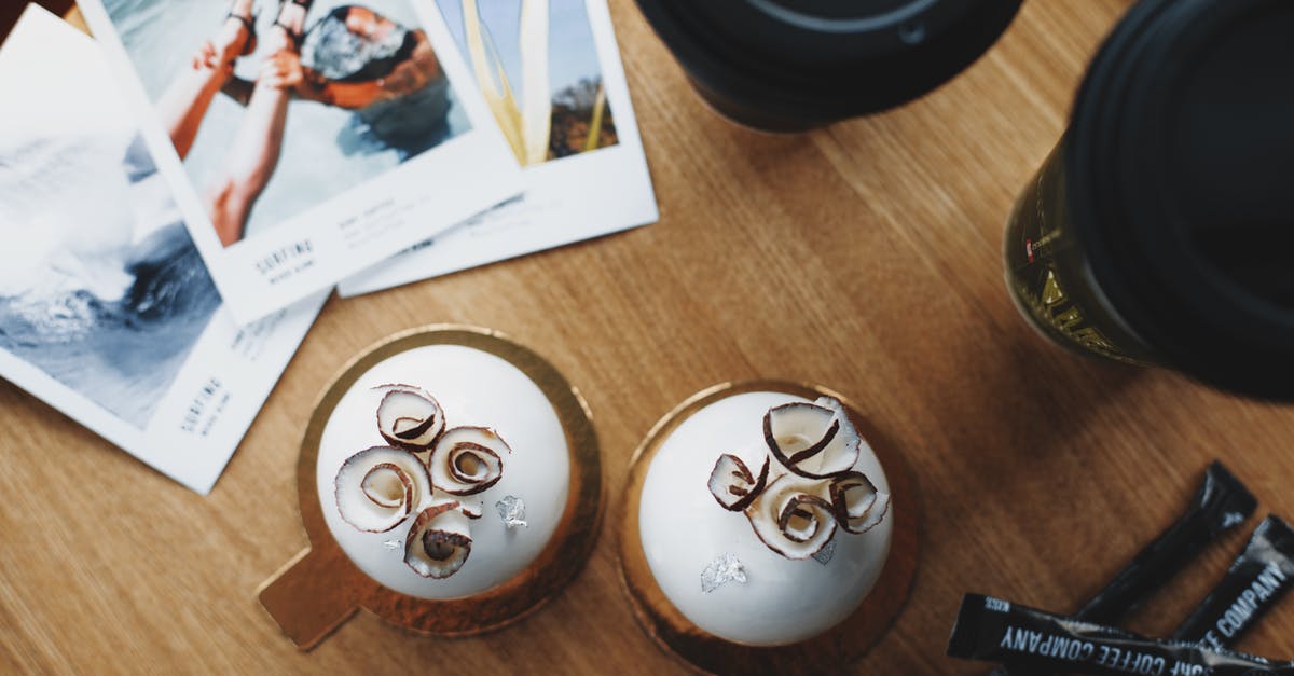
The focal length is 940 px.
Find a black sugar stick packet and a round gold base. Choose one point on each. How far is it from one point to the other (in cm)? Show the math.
Black sugar stick packet: at (1169, 549), depth ≈ 26.5 cm
Round gold base: at (496, 607), depth ≈ 26.6 cm
Gap across the image ≈ 19.1 cm
Depth gap = 26.6 − 26.5 = 0.1 cm
Straight-line distance = √(gap across the image² + depth gap²) = √(19.1² + 0.1²) = 19.1 cm
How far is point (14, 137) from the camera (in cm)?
27.0
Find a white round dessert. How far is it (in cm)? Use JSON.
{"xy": [726, 533], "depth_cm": 21.1}
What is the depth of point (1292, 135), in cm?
17.8
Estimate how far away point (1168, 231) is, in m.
0.178
